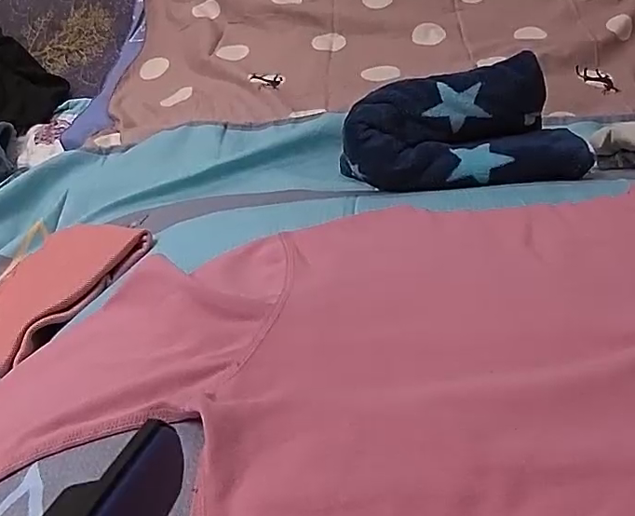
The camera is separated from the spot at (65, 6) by 129.7cm.
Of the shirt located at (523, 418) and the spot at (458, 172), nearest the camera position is the shirt located at (523, 418).
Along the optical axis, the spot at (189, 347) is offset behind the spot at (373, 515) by 11.1cm.
